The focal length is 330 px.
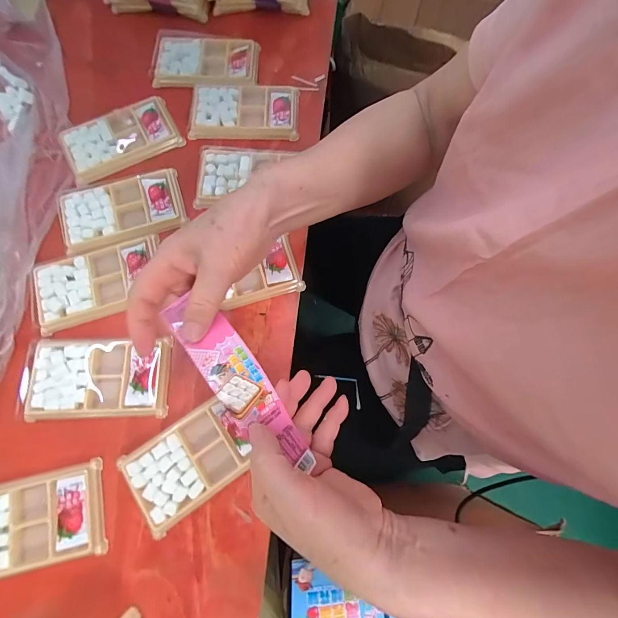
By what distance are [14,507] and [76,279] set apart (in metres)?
0.22

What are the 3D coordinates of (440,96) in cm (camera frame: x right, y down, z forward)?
(12.0, -19.4, 30.3)

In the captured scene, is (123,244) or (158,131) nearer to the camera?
(123,244)

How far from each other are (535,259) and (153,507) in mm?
357

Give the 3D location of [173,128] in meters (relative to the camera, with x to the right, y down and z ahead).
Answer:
(-0.171, -0.228, 0.419)

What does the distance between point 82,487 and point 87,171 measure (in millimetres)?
346

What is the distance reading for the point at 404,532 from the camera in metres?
0.23

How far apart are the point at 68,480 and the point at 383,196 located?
414 mm

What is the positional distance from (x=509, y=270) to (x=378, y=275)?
212 mm

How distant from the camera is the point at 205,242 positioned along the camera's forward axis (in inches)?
9.32

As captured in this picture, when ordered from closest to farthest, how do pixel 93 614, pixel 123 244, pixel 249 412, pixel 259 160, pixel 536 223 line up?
1. pixel 536 223
2. pixel 249 412
3. pixel 93 614
4. pixel 123 244
5. pixel 259 160

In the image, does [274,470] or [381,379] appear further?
[381,379]

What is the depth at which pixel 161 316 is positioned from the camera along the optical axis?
25.9 centimetres

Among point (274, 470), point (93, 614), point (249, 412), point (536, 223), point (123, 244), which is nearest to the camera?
point (536, 223)

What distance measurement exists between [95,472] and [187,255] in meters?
0.24

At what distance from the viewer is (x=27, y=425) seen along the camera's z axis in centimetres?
33.0

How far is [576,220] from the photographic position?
0.516ft

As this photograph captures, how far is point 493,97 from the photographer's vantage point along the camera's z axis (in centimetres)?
20.9

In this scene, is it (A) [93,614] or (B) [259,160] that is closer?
(A) [93,614]

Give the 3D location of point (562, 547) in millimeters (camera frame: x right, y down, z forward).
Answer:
(185, 174, 242)

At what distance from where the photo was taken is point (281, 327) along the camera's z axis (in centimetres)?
36.3

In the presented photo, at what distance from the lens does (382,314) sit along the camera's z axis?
0.38 metres

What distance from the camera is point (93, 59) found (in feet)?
1.47
